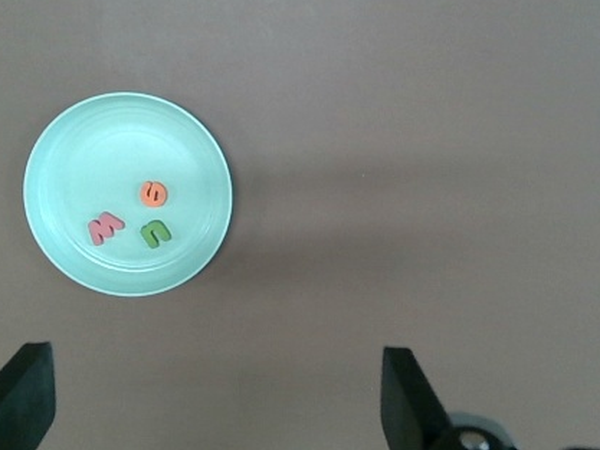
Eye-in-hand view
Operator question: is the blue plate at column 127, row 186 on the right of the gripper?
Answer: Nope
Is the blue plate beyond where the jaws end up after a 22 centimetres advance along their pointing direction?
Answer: Yep
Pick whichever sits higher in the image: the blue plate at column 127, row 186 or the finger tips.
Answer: The blue plate at column 127, row 186
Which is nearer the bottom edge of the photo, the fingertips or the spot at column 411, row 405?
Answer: The spot at column 411, row 405
